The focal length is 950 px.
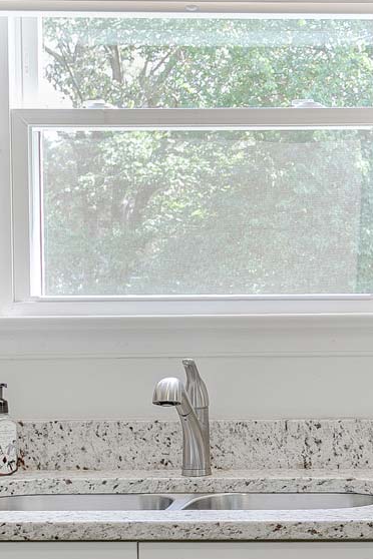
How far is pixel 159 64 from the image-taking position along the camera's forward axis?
227 cm

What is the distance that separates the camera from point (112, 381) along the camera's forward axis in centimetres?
219

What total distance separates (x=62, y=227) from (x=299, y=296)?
1.91ft

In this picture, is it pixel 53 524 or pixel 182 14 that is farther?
pixel 182 14

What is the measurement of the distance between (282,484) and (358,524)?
1.38 feet

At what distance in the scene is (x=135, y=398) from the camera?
7.17 feet

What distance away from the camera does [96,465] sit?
7.03ft

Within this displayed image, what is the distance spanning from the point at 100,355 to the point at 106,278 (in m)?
0.20

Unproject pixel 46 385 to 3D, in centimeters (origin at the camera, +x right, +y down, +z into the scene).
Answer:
(-32, 24, 218)

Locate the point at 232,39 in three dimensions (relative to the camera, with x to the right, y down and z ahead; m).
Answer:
(0.11, -0.57, 2.28)

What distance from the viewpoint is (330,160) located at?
2277 millimetres

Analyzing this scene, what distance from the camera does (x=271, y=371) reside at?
2.19 m

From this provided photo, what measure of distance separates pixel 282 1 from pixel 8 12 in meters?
0.61

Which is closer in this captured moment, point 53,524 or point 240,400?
point 53,524

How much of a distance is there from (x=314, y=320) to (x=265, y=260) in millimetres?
204

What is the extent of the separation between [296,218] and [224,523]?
876mm

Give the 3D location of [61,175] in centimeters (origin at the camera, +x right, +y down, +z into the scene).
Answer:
(-30, -25, 226)

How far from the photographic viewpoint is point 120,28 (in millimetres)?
2271

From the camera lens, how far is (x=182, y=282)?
89.2 inches

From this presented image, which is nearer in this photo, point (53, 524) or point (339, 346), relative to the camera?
point (53, 524)

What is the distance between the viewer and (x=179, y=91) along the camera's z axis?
227 cm
